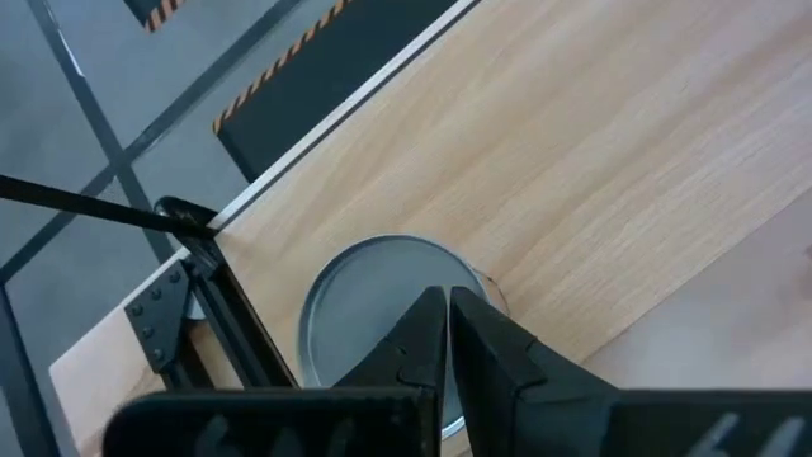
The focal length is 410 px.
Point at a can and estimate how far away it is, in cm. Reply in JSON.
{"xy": [371, 283], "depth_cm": 14.3}
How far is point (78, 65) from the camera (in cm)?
160.5
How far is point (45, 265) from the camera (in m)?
1.462
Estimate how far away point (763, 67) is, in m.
0.205
